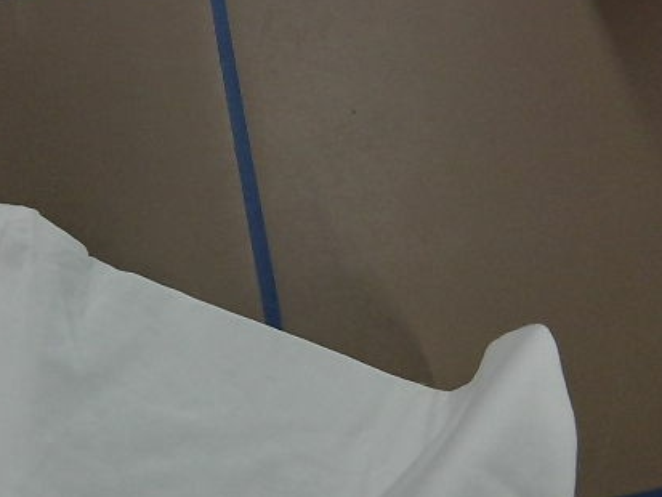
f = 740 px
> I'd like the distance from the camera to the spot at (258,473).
That's 40.4 cm.
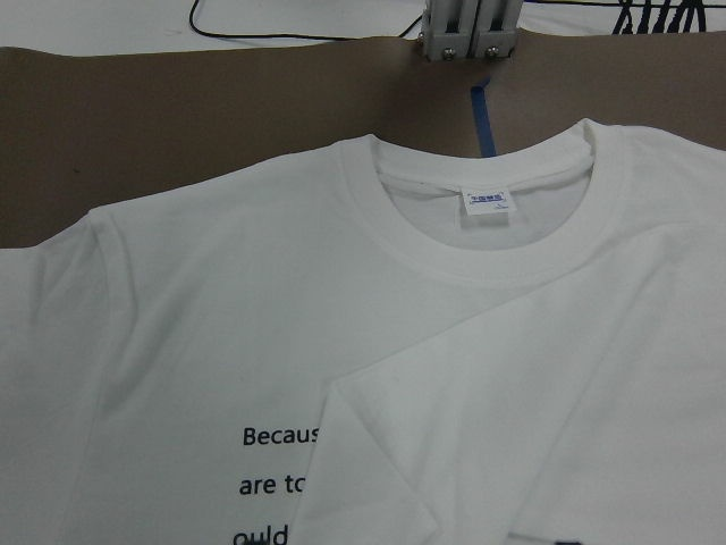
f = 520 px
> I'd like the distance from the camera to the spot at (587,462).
That's 25.2 cm.
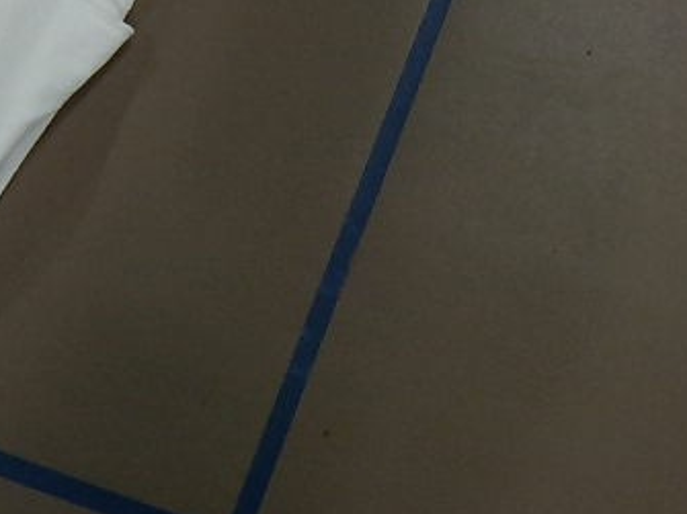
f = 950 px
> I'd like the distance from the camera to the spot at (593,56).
That's 44.2 cm.
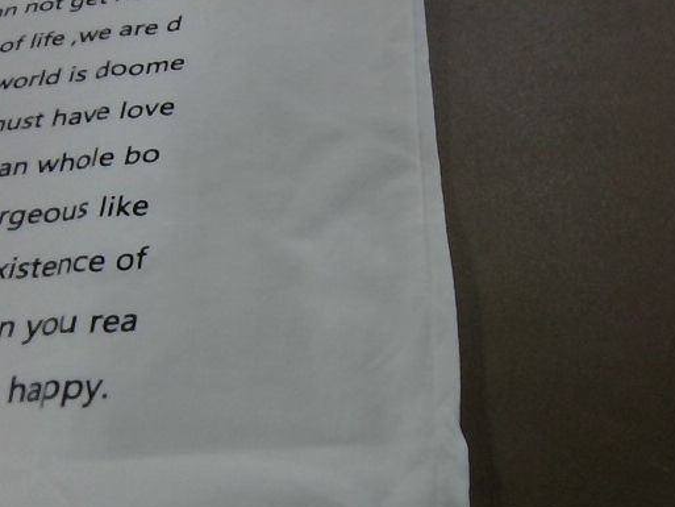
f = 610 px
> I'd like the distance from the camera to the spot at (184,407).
That's 19.1 cm.
